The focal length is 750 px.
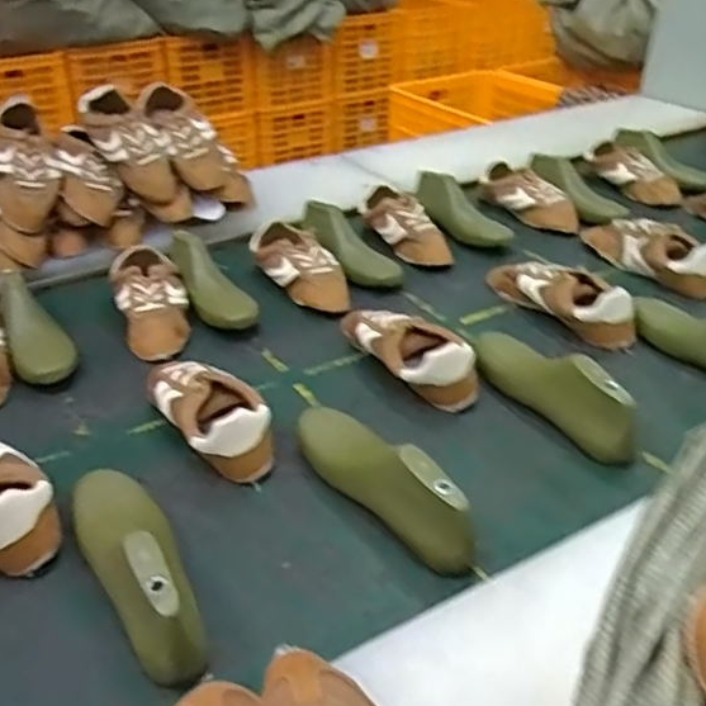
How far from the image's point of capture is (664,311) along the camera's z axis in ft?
3.44

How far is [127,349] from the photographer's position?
3.422ft

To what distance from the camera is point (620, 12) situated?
247.6 centimetres

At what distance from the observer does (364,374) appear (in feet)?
3.26

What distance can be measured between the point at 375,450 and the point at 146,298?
48.8 cm

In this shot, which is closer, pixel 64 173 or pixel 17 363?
pixel 17 363

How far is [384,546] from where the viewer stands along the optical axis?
0.81 metres

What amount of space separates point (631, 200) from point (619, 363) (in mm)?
640

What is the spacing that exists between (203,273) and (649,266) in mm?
732

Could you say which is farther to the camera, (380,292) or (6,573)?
(380,292)

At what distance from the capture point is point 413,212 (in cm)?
132.6

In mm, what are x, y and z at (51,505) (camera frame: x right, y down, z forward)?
(-288, 145, 707)

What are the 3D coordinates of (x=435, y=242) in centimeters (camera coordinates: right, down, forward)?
(14.2, -19.1, 129.9)

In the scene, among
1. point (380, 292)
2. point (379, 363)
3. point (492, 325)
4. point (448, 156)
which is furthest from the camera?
point (448, 156)

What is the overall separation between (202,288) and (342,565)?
1.576ft

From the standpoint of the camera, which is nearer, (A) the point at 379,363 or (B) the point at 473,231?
(A) the point at 379,363

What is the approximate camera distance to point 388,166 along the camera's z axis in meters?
1.72

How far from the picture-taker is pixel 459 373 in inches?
36.68

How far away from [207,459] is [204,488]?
3.7cm

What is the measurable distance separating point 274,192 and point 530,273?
2.199 ft

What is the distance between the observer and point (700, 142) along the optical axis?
6.590 ft

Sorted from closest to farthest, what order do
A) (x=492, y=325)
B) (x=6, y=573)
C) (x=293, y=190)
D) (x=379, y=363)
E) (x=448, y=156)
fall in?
(x=6, y=573) → (x=379, y=363) → (x=492, y=325) → (x=293, y=190) → (x=448, y=156)

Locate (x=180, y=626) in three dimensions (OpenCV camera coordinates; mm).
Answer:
(-137, 217, 596)
